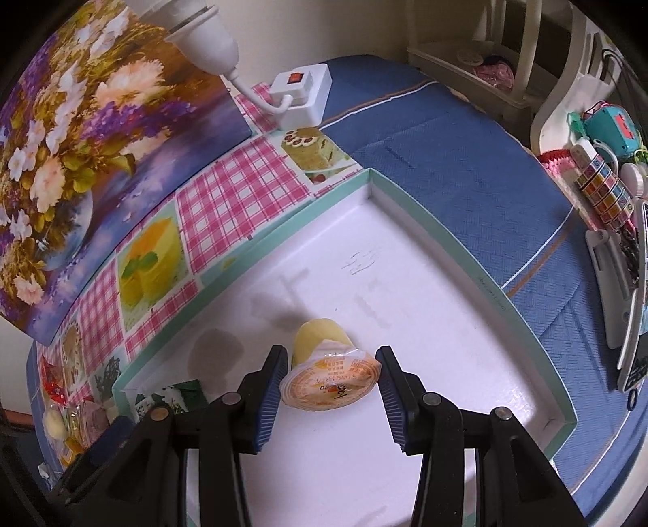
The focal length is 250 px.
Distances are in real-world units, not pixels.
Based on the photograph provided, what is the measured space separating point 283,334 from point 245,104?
0.298 metres

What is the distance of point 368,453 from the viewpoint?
0.422 ft

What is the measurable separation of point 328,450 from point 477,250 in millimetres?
169

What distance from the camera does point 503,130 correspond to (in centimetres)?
18.0

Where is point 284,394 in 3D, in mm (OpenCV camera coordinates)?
(-19, 48, 102)

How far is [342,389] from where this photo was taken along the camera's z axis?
10.6 centimetres

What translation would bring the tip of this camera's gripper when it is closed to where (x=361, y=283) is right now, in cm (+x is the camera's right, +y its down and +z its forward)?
(2.0, -3.7, 3.2)

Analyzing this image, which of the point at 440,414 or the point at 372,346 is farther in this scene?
the point at 372,346

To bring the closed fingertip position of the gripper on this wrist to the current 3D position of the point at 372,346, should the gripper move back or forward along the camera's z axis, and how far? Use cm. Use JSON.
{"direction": "forward", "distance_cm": 1.9}

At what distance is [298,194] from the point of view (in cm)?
19.4

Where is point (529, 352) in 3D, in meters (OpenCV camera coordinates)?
(0.122, 0.040, 0.110)

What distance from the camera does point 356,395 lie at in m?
0.110

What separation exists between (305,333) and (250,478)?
12.6cm

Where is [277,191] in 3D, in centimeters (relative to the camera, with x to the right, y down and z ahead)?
(-4.4, -8.1, 20.0)

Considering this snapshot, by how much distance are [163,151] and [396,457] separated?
0.344m

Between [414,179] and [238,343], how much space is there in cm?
18.5

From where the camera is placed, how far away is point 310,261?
0.173m

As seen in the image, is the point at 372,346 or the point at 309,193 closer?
the point at 372,346

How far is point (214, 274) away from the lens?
0.618 feet

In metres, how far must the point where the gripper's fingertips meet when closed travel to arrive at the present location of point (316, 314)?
0.038

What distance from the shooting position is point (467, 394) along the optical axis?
127 millimetres

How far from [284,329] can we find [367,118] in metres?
0.217

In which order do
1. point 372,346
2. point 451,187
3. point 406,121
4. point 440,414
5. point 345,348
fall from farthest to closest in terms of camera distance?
1. point 406,121
2. point 451,187
3. point 372,346
4. point 345,348
5. point 440,414

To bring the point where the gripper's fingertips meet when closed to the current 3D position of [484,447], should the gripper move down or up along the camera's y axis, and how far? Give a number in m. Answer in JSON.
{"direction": "down", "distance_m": 0.019}

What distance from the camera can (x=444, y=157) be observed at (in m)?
0.181

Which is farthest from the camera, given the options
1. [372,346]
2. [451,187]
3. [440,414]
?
[451,187]

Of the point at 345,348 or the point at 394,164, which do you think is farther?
the point at 394,164
